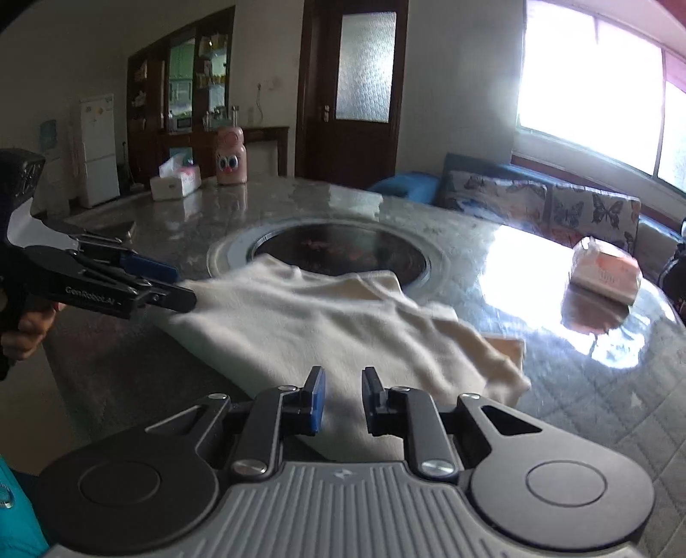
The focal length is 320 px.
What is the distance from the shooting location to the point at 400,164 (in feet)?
6.687

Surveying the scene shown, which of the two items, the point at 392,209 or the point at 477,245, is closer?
the point at 477,245

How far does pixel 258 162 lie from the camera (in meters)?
2.439

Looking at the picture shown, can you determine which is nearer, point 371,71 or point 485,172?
point 485,172

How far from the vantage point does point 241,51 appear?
7.091 ft

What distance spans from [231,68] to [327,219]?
111.93 inches

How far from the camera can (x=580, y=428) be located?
17.5cm

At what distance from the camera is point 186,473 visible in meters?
0.051

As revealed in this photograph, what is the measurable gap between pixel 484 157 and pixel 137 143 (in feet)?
14.127

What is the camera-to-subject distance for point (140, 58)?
2787 mm

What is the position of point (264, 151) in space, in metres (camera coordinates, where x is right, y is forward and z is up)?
(-0.644, 2.385, 1.198)

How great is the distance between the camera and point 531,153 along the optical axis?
2009 millimetres

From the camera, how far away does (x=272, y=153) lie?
94.39 inches

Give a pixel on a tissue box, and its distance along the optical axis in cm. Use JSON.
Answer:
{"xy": [176, 182], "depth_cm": 61.1}

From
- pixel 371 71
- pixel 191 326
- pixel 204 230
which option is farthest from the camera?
pixel 371 71

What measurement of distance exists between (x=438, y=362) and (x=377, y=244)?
26.8 cm

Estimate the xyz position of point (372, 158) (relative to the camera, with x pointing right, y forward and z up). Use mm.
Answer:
(226, 2283, 1062)

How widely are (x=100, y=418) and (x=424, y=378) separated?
8.83 inches
